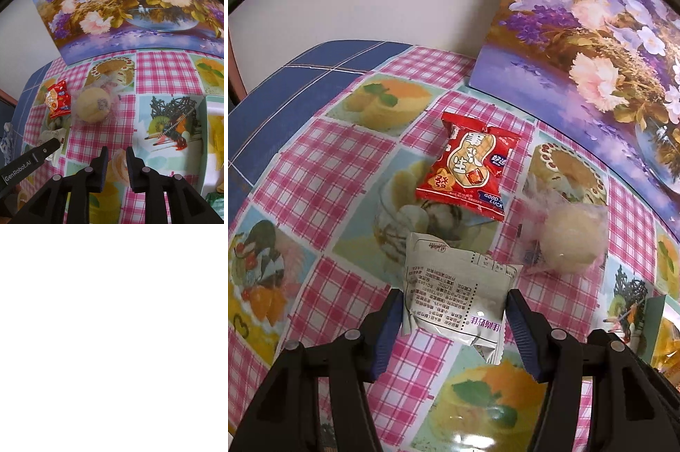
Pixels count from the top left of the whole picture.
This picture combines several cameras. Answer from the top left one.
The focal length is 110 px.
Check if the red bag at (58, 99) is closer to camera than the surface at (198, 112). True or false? false
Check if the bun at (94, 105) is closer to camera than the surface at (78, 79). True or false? true
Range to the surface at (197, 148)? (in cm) Around 10.8 cm.
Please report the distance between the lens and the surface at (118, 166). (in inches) The surface at (118, 166) sits about 5.5 in away.
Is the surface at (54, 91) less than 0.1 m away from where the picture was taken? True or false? false
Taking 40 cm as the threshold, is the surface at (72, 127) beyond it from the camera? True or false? false
